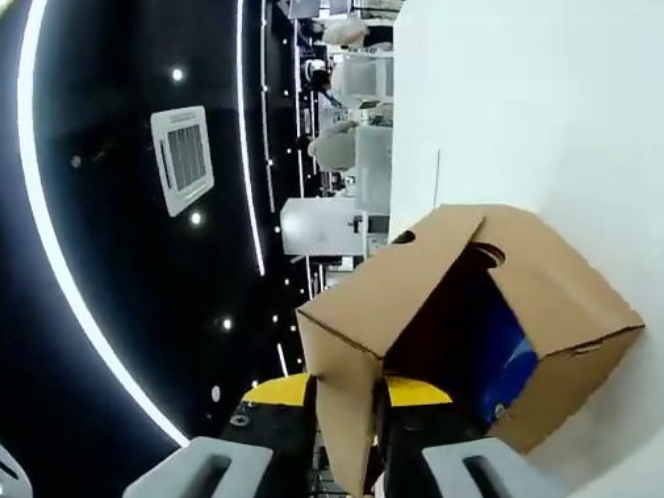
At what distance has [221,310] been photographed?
11.729 ft

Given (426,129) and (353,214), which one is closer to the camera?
(426,129)

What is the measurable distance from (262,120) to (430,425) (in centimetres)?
587.6

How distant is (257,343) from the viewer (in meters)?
4.580

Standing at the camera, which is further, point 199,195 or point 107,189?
point 199,195

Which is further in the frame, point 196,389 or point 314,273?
point 314,273

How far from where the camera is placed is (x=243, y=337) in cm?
415.8

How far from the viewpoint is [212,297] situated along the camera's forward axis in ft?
11.056

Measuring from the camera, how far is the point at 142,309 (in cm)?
212.9

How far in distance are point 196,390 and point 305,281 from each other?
162.50 inches

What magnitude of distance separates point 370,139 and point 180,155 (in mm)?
1981

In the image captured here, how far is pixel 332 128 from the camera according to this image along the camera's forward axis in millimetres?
2756

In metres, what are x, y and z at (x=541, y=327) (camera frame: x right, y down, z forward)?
(0.091, 0.034, 0.092)

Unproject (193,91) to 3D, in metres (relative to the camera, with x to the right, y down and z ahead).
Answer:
(-1.745, -2.000, 2.768)

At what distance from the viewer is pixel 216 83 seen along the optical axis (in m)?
3.200

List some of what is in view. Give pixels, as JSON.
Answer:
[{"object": "box", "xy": [564, 365]}]

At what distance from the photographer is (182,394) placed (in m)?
2.507

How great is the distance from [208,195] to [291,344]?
4.074 metres
